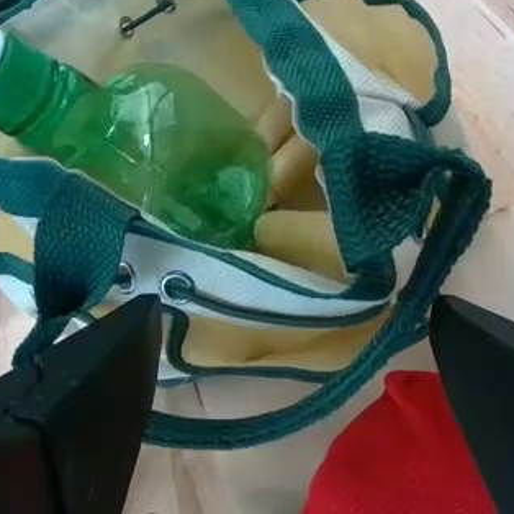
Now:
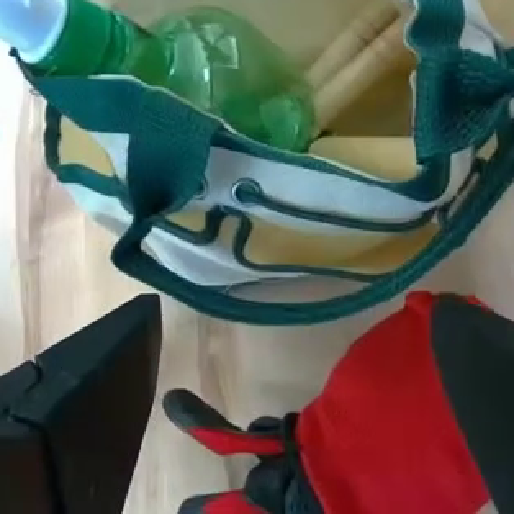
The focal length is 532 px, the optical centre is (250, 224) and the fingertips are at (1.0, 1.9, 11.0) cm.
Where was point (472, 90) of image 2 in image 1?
[391, 174]
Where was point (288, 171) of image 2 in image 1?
[216, 265]
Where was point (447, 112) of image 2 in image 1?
[368, 204]
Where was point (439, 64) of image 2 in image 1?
[344, 154]
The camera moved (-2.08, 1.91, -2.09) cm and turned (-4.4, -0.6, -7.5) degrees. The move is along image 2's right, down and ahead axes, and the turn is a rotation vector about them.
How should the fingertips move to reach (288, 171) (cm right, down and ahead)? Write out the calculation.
Same point in image 1: (216, 265)
Lens distortion: small
Without the rotation = (216, 265) rotated by (4.4, 0.6, 7.5) degrees = (219, 220)
Disparity in x = 219 - 288 = -69 px
Pixels from centre = 219 - 250 = -31 px
Depth = (focal length × move right - pixels from centre × move ahead) / disparity = (532 × (-2.08) - (-31) × (-2.09)) / (-69) = (-1106.56 - 64.79) / (-69) = -1171.35 / (-69) = 17.0 cm
Right of the camera = (x - centre x) × depth / focal length = (288 - 250) × 17.0 / 532 = 1.2 cm
Down from the camera = (y - centre y) × depth / focal length = (171 - 224) × 17.0 / 532 = -1.7 cm
From the fingertips = (right, down, depth) - fingertips = (1.2, -1.7, 17.0) - (1.0, 1.9, 11.0) = (0.2, -3.6, 6.0) cm
If I closed now, would that point be between the fingertips? no
